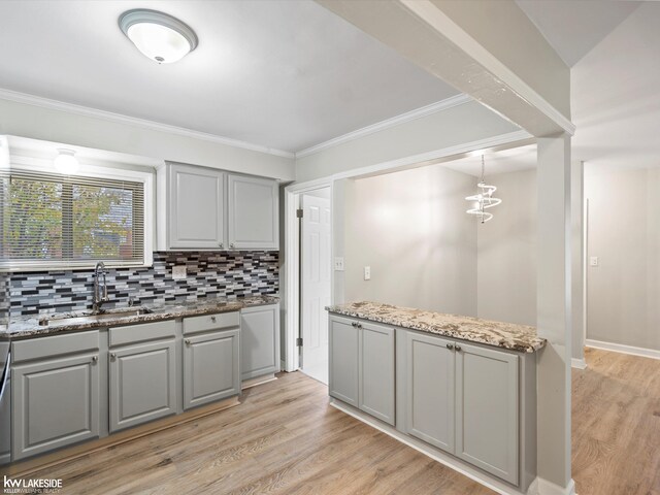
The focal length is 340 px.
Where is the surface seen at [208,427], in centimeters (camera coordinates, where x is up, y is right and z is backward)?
(-142, -95, -267)

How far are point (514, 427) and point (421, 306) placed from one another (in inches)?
84.0

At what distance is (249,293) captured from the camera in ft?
12.4

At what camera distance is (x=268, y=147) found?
11.6ft

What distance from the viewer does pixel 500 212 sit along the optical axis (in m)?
4.85

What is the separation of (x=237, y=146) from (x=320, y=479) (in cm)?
287

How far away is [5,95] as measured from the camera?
7.31ft

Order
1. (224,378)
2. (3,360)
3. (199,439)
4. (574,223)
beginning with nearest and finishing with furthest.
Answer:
(3,360), (199,439), (224,378), (574,223)

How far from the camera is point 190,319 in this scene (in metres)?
2.76

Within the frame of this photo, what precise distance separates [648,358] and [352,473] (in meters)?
4.45

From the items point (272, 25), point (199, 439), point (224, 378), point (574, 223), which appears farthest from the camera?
point (574, 223)

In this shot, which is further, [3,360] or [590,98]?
[590,98]

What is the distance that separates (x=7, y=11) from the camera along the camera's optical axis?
1.49 m

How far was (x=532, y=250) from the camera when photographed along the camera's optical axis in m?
4.54

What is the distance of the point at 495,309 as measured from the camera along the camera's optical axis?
4867 mm

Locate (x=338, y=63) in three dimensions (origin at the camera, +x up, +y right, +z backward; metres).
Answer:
(1.04, 0.05, -1.92)

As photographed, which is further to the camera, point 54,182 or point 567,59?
point 54,182

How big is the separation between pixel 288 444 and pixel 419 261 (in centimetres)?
242

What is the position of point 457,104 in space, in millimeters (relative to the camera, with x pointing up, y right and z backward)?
(991, 883, -2354)

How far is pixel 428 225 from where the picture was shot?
4137mm

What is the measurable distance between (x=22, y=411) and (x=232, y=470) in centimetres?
133

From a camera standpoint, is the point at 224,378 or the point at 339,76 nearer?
the point at 339,76

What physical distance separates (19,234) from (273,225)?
2043 millimetres
